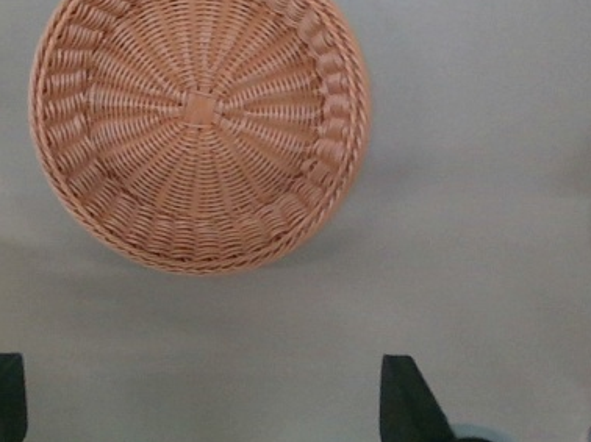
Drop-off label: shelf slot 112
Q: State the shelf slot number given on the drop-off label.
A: Slot 112
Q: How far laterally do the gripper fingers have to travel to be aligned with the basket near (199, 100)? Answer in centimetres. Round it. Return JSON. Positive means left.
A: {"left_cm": 3}
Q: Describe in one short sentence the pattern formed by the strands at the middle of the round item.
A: The woven strands radiate outward from a small square at the centre.
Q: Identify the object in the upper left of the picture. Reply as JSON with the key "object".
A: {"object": "wicker basket"}
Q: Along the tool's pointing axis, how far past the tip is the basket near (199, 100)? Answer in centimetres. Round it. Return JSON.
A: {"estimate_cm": 41}
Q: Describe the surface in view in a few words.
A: A plain, smooth grey surface
